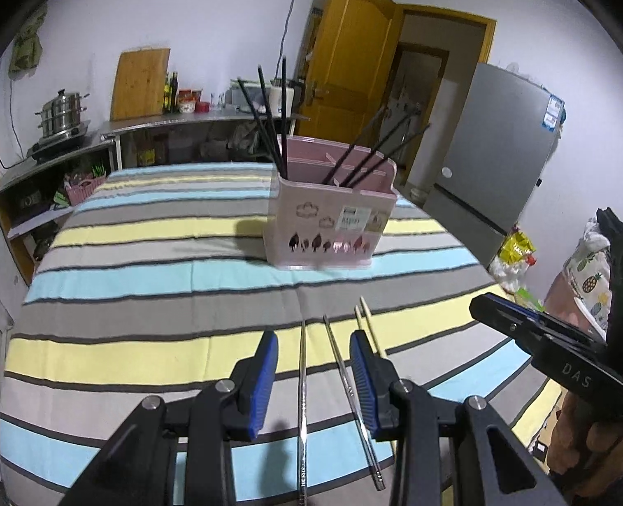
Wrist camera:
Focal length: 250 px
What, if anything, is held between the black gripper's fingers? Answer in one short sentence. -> The gripper isn't holding anything.
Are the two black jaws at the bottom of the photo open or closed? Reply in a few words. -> They are open.
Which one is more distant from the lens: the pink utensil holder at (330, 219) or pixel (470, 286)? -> pixel (470, 286)
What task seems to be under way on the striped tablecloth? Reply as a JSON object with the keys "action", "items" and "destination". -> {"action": "sorting or putting away", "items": "chopsticks", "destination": "utensil holder"}
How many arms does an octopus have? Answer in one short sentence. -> An octopus has eight arms.
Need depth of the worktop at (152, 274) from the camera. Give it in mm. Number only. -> 250
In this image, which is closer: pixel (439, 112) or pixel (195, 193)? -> pixel (195, 193)
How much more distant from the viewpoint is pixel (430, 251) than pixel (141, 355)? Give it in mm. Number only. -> 236
